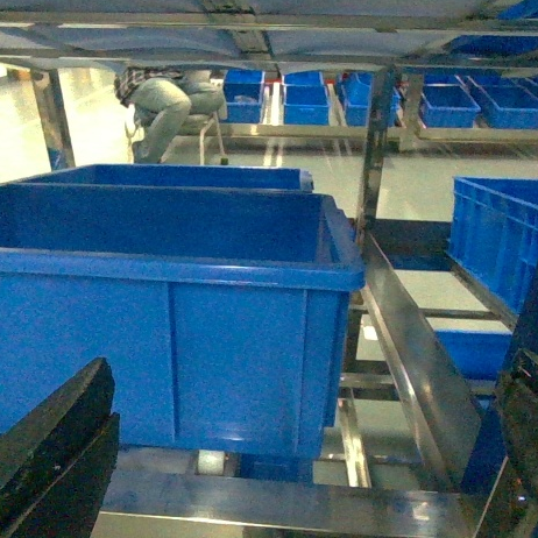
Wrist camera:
Query: gripper to the blue box at (x=209, y=294): go left or go right?
Result: Left, that's it.
Query: How deep is the blue box at (x=209, y=294) relative to the fingertips, in the gripper's pointing direction?
Result: 8.2 in more.
